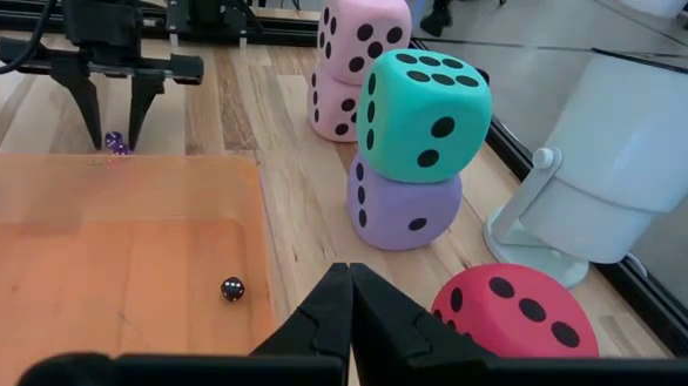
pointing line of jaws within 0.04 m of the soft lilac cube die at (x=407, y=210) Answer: no
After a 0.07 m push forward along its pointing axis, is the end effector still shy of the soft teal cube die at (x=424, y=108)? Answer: yes
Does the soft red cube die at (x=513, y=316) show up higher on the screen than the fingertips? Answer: no
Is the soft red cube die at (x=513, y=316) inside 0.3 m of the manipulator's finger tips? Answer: yes
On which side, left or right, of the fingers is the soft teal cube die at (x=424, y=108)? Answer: right
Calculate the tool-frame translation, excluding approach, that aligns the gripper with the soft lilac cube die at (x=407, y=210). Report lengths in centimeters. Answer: 6.9 cm to the right and 5.6 cm down
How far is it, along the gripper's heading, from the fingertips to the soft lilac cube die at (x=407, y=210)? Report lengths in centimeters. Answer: 20.9 cm
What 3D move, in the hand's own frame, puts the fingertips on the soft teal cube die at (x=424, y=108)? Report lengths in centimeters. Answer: 6.5 cm to the right, 3.1 cm up and 17.3 cm forward
